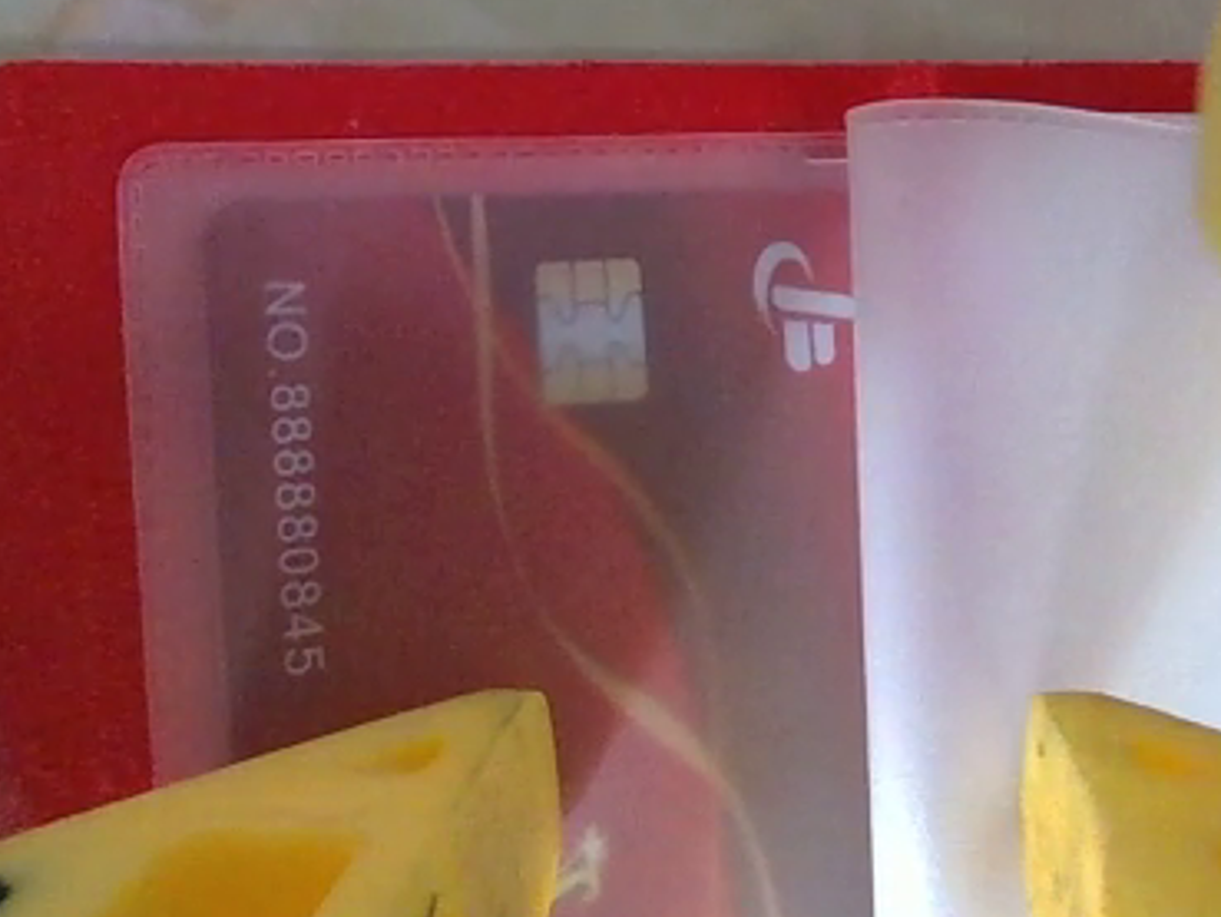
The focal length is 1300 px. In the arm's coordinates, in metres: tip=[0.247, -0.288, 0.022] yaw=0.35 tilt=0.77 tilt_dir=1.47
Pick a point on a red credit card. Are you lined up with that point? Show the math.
Red credit card: at (537, 435)
Spot straight below the gripper: (742, 662)
Offset right in the picture: about -0.017 m
Offset up in the picture: about 0.017 m
Picture right, in the arm's axes = (cos(yaw), sin(yaw)) = (cos(0.35), sin(0.35)) = (0.939, 0.343)
Picture up, in the arm's axes = (-sin(yaw), cos(yaw)) = (-0.343, 0.939)
Move = offset right * picture right + offset up * picture up = -0.017 * (0.939, 0.343) + 0.017 * (-0.343, 0.939) = (-0.022, 0.010) m
Goal = tip + move = (0.247, -0.288) + (-0.022, 0.010) = (0.225, -0.278) m
Length of the move = sqrt((-0.022)^2 + 0.010^2) = 0.024 m
Lined up (within 0.02 m)? 0.024 >= 0.02, so no
